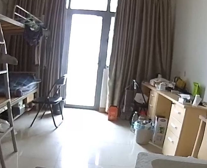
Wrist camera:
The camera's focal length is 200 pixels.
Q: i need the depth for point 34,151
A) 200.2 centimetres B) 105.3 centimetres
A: A
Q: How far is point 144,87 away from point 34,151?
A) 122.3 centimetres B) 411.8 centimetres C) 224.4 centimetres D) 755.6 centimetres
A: C
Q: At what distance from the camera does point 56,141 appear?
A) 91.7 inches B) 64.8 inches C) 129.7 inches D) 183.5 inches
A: A
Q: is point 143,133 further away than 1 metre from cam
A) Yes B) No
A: A
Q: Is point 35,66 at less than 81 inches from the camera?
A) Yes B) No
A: B
